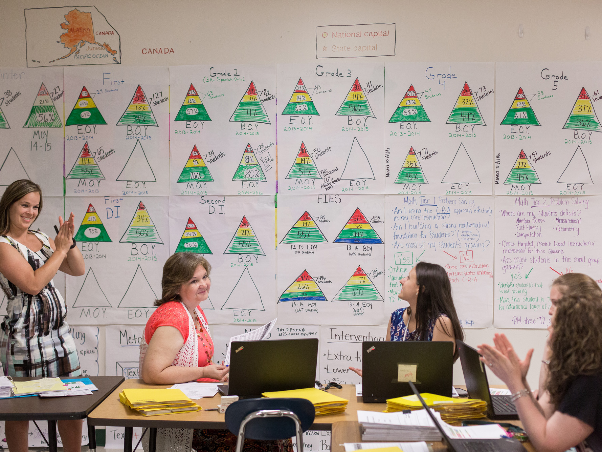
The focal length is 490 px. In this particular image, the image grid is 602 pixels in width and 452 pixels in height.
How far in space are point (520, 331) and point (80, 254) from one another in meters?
3.18

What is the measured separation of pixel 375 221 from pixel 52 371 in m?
2.36

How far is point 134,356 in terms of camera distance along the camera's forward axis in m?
3.85

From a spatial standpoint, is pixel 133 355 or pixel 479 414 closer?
pixel 479 414

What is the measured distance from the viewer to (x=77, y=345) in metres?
3.84

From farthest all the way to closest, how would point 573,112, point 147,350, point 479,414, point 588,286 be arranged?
point 573,112
point 147,350
point 479,414
point 588,286

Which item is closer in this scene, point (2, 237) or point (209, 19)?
point (2, 237)

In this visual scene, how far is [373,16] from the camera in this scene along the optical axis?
375 cm

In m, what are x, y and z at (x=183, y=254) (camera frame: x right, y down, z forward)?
(-0.66, 0.16, 2.80)

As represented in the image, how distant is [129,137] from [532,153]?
10.1ft

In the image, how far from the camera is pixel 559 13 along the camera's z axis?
3.71 m

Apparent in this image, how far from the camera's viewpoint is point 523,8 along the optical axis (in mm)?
3718

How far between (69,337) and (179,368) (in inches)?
35.7

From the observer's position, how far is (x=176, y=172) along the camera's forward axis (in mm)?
3827

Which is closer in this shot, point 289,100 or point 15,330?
point 15,330

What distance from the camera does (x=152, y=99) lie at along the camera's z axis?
151 inches

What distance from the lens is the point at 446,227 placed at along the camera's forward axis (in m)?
3.71

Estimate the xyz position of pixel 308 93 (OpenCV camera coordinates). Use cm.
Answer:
(6, -101, 377)

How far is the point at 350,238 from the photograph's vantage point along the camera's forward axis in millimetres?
3757

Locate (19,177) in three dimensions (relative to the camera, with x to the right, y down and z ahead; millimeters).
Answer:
(-2211, -378, 3876)

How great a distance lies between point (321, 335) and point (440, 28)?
2.49m

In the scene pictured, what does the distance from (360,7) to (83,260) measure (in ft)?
8.89

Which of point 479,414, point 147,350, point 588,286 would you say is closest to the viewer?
point 588,286
